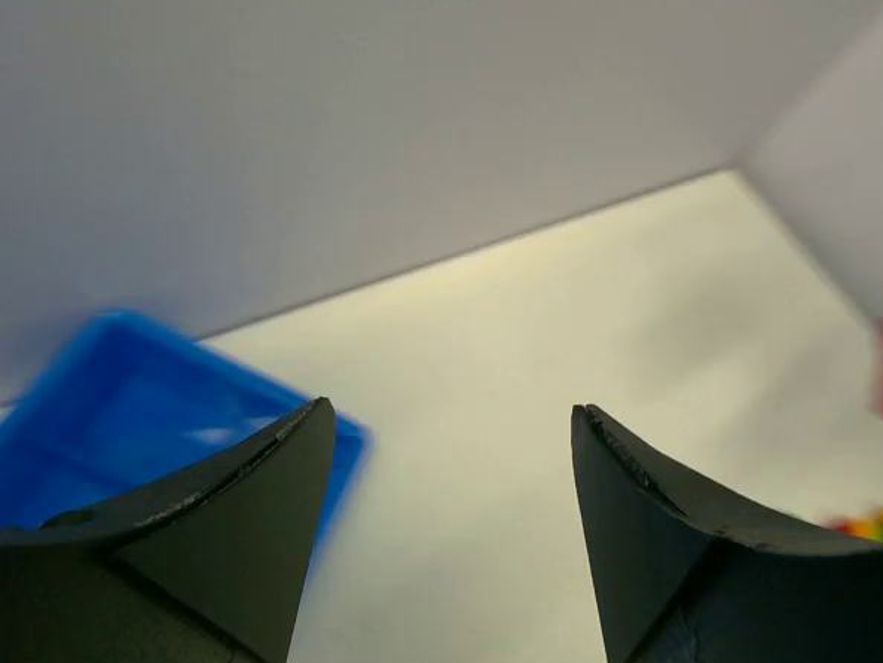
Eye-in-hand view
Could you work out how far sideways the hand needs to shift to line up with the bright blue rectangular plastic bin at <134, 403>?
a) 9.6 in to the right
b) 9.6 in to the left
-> b
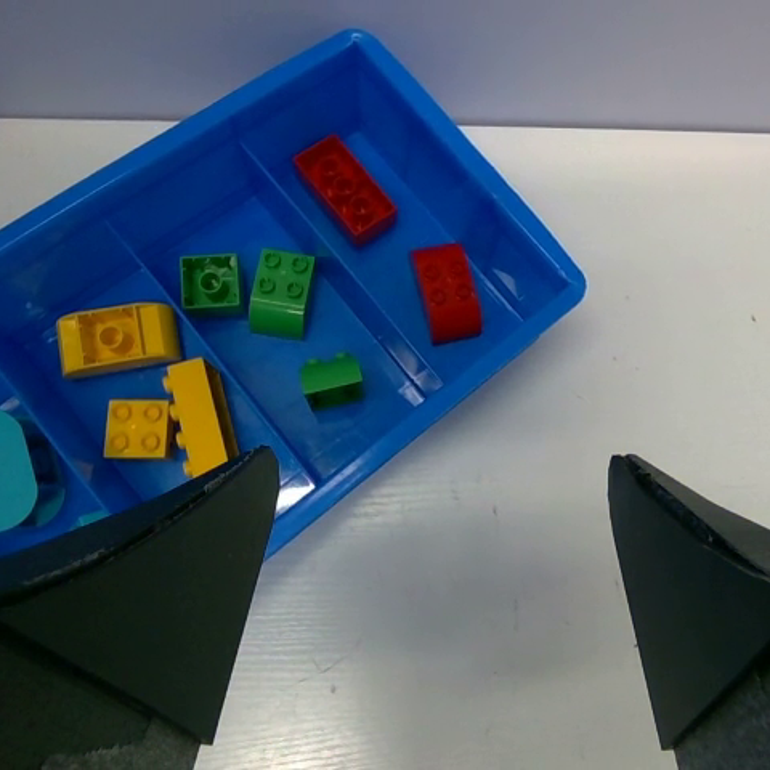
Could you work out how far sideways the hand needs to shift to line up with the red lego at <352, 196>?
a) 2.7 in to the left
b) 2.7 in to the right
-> a
